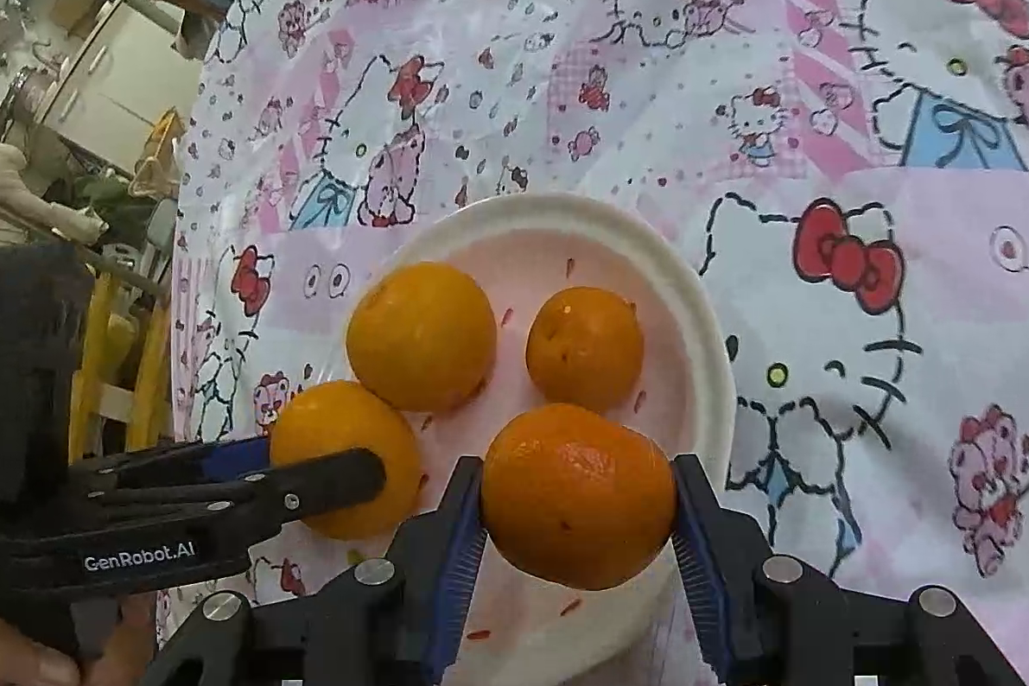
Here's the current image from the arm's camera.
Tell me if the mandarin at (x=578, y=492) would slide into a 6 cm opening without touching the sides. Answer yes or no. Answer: yes
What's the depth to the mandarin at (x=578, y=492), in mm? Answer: 94 mm, roughly.
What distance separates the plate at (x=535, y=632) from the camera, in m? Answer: The depth is 0.16 m.
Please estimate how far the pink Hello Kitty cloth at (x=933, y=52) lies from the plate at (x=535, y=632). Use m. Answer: The distance is about 0.27 m.
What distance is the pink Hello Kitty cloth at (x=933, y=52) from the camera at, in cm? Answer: I'd say 16 cm.
